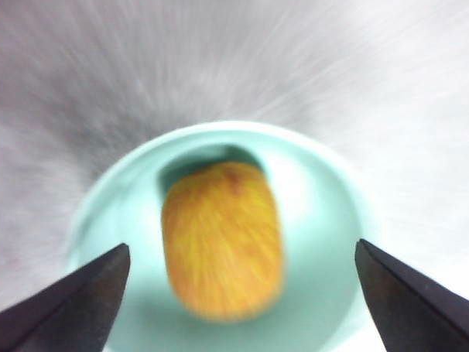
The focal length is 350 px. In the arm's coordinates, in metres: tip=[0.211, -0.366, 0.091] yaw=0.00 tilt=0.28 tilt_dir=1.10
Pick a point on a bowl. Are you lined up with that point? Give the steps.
Bowl: pixel (325, 212)
Spot straight below the gripper: (240, 233)
Error right in the image ≈ 0.053 m
Error up in the image ≈ -0.004 m
Image right, in the arm's axes = (cos(yaw), sin(yaw)) = (cos(0.00), sin(0.00)) = (1.000, 0.000)
Image up, in the arm's axes = (-sin(yaw), cos(yaw)) = (0.000, 1.000)
Move = error right · image right + error up · image up = 0.053 · (1.000, 0.000) + (-0.004) · (0.000, 1.000) = (0.053, -0.004) m
New position = tip + move = (0.211, -0.366) + (0.053, -0.004) = (0.264, -0.370) m
Length of the move = √(0.053² + (-0.004)²) = 0.053 m
Lined up (within 0.02 m)? 0.053 ≥ 0.02, so no
